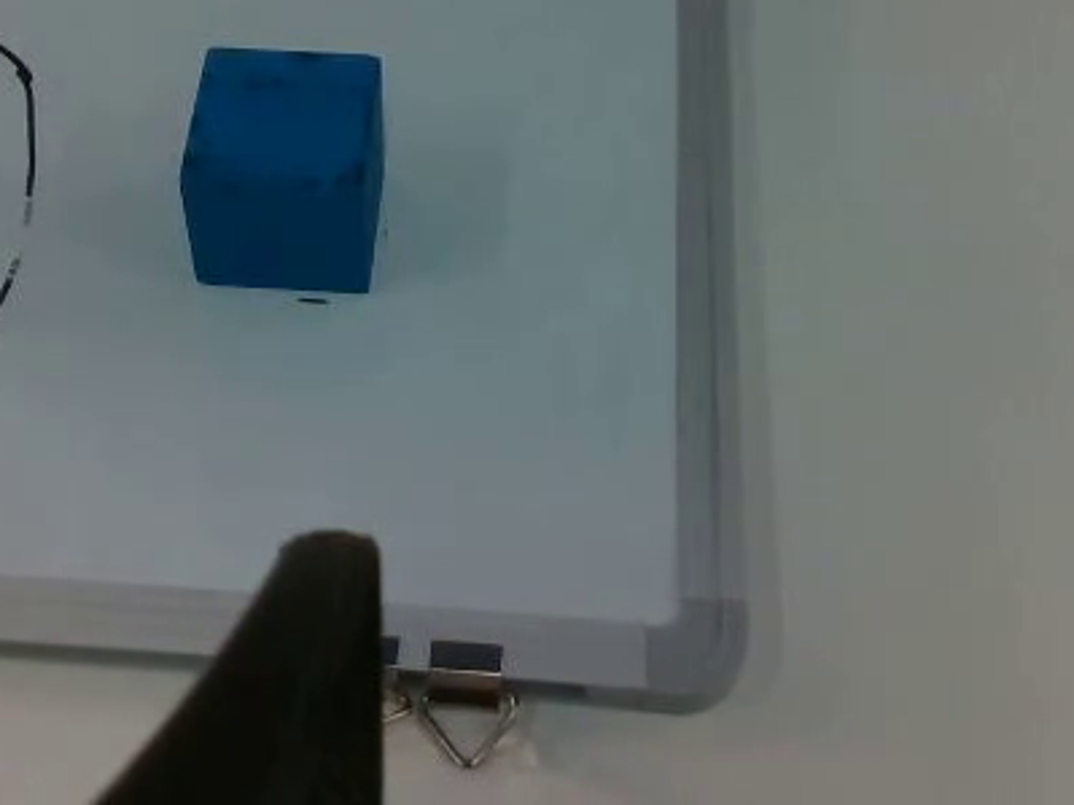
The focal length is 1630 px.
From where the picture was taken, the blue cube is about 43 centimeters away.
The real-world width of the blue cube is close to 5 centimeters.
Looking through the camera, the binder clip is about 39 centimeters away.
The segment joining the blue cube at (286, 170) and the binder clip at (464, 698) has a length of 14 centimeters.
